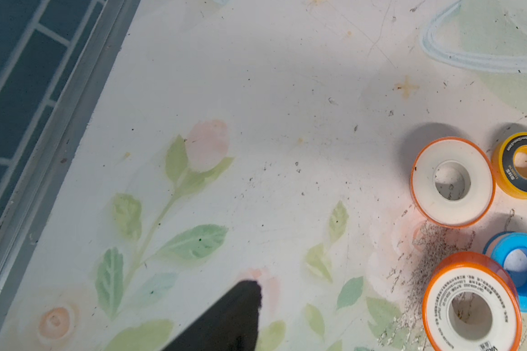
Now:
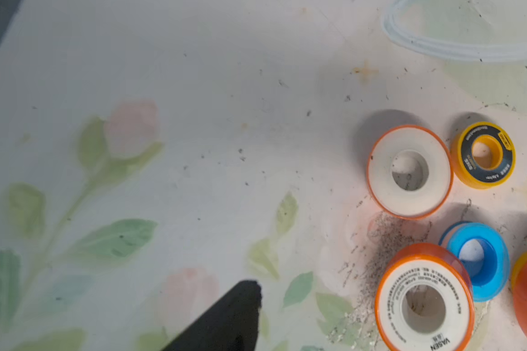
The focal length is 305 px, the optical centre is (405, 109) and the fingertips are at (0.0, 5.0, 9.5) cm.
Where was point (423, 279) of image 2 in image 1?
[469, 287]
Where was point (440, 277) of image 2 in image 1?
[486, 285]
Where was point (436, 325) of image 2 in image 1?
[483, 333]
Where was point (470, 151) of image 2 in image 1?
[511, 161]
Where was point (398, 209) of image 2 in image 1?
[442, 218]
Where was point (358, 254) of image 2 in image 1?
[404, 261]
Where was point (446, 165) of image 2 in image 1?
[488, 176]
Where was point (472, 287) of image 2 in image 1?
[518, 297]
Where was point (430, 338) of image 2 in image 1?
[477, 345]
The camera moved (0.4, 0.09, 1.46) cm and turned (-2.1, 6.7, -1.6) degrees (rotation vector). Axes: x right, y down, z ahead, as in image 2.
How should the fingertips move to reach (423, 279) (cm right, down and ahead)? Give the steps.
In image 1: (469, 287)
Lens distortion: small
With the camera's turn undone = (469, 287) rotated by (2.1, -6.7, 1.6) degrees = (427, 271)
Parallax in y = 271 − 279 = -8 px, too small to triangulate
Depth by eye ≈ 22.2 cm
Right of the camera ≈ 1.4 cm
Down from the camera ≈ 11.6 cm
Offset = (right, down, depth) − fingertips = (1.4, 11.6, 22.2) − (0.0, 5.0, 9.5) = (1.4, 6.6, 12.7) cm
Would the fingertips close on that exact spot? no
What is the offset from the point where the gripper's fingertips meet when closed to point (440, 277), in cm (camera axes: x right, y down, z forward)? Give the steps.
In image 1: (486, 285)
Lens distortion: small
With the camera's turn undone = (486, 285) rotated by (2.1, -6.7, 1.6) degrees = (443, 268)
Parallax in y = 268 − 277 = -9 px, too small to triangulate
Depth by eye ≈ 22.2 cm
Right of the camera ≈ 2.6 cm
Down from the camera ≈ 11.4 cm
Offset = (right, down, depth) − fingertips = (2.6, 11.4, 22.2) − (0.0, 5.0, 9.5) = (2.6, 6.4, 12.7) cm
Would the fingertips close on that exact spot? no
